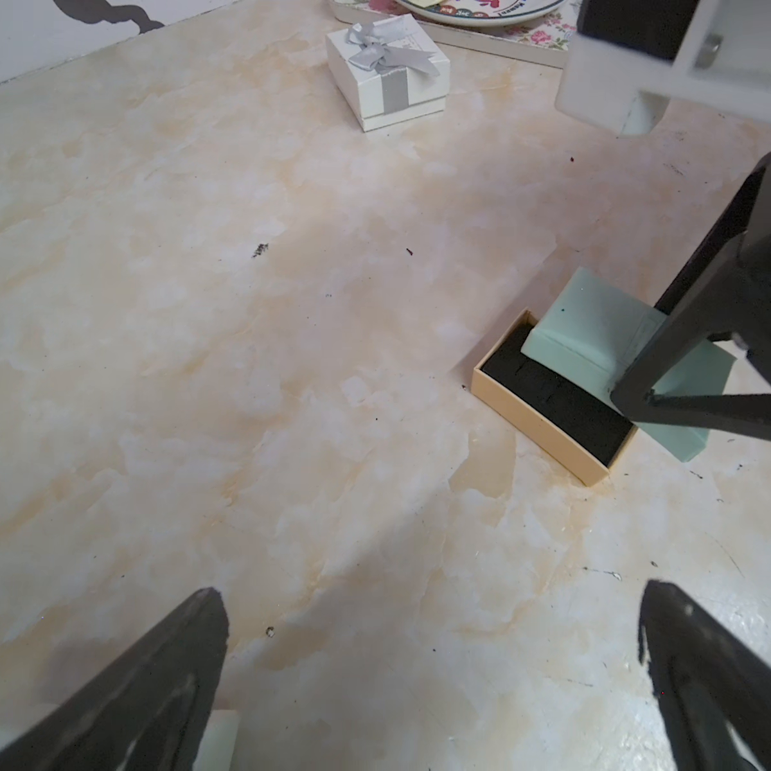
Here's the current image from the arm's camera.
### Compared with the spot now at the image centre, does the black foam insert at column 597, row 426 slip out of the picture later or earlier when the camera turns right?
later

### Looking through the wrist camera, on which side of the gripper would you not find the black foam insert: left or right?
left

